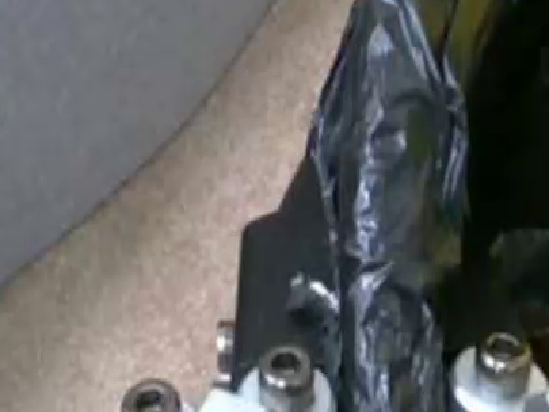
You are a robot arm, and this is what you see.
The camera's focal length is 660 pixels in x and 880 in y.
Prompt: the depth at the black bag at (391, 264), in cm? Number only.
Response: 10

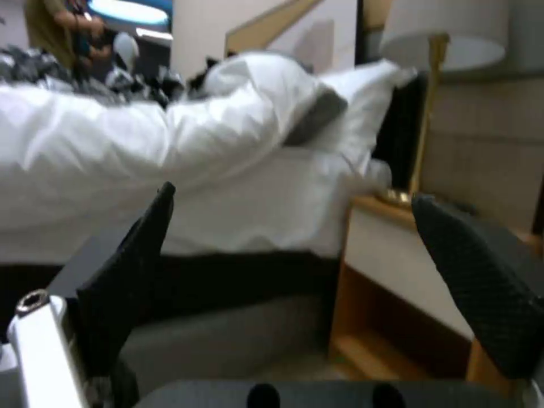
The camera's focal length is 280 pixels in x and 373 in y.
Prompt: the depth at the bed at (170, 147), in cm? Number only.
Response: 55

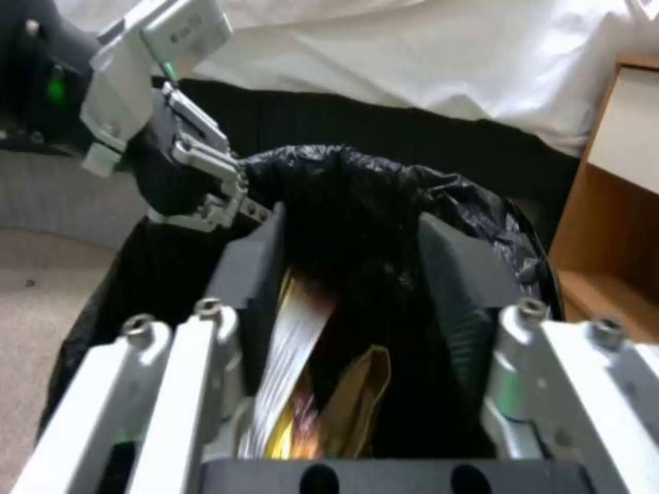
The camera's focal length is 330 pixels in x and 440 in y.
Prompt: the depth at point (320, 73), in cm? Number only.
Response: 57

